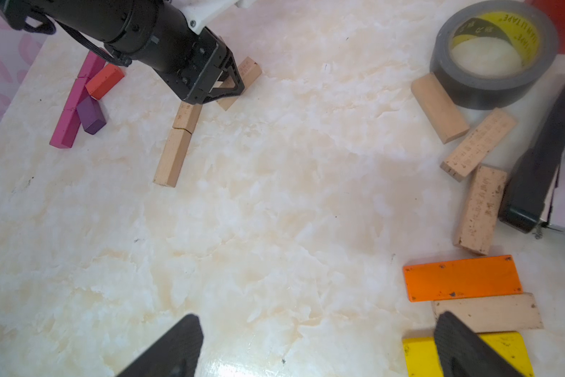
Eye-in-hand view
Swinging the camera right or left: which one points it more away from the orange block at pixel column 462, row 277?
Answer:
left
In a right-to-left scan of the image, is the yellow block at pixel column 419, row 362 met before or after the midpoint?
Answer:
before
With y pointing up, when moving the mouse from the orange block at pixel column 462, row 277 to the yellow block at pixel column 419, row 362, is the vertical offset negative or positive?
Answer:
negative
